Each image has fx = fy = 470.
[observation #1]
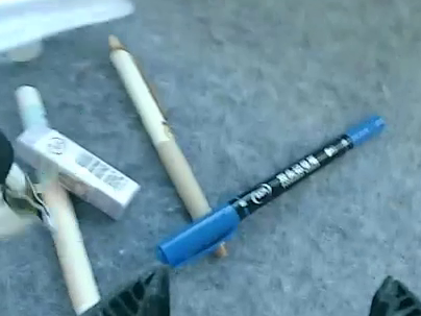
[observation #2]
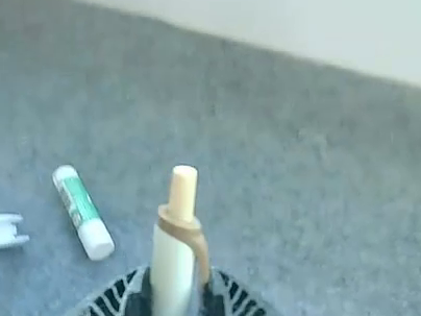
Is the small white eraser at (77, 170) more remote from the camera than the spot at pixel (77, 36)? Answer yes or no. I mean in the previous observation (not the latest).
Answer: no
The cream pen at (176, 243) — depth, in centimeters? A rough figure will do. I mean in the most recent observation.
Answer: 11 centimetres
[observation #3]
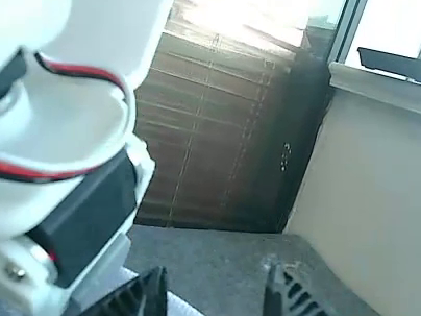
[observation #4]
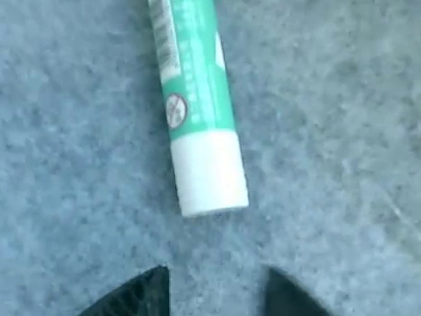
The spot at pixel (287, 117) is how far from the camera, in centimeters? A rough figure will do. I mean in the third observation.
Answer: 71 centimetres
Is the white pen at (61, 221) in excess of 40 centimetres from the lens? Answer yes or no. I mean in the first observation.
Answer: no
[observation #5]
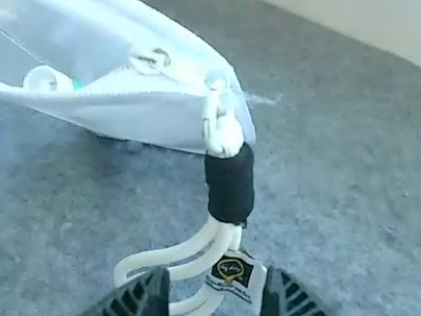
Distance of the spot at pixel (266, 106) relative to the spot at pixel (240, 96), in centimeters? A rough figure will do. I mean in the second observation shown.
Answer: 3 centimetres
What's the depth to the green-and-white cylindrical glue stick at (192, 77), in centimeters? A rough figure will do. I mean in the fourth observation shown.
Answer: 13 centimetres
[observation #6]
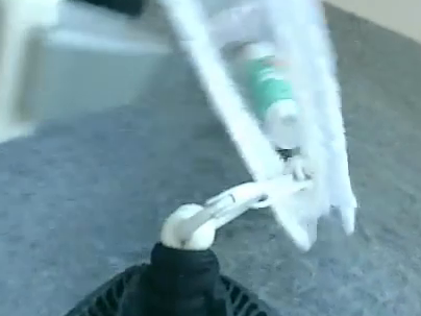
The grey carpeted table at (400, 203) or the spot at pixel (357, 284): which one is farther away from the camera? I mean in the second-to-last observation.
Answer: the grey carpeted table at (400, 203)
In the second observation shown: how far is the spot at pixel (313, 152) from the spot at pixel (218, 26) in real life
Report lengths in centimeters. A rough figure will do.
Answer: 19 centimetres
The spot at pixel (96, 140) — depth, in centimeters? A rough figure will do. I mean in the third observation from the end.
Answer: 15 centimetres
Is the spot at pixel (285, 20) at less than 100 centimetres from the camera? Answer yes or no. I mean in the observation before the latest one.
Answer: yes
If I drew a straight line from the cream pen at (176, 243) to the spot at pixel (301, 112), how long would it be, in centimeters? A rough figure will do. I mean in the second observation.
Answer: 34 centimetres
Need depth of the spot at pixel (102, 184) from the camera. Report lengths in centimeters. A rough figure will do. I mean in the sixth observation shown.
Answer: 30 centimetres
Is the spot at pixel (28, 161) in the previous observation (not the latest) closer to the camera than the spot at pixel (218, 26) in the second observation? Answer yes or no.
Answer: yes
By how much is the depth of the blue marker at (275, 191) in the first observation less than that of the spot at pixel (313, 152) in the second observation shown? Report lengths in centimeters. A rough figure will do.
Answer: 18 centimetres
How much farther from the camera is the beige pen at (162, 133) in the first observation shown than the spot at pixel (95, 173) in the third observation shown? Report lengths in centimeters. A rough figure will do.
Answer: 14 centimetres
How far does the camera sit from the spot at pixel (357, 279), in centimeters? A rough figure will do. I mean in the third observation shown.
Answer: 61 centimetres
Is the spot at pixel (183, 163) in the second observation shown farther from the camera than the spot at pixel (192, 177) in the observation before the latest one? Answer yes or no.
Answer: yes
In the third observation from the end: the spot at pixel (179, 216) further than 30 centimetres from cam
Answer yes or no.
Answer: no
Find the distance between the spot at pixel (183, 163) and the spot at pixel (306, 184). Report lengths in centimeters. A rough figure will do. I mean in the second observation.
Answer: 10 centimetres
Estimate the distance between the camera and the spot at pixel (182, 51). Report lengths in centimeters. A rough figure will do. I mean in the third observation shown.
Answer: 63 centimetres
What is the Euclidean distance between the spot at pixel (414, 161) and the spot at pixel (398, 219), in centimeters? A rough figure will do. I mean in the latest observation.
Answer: 6 centimetres
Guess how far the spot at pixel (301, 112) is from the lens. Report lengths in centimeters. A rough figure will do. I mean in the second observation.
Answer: 43 centimetres
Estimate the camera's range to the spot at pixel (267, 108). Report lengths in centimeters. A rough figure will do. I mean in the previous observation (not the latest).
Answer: 39 centimetres
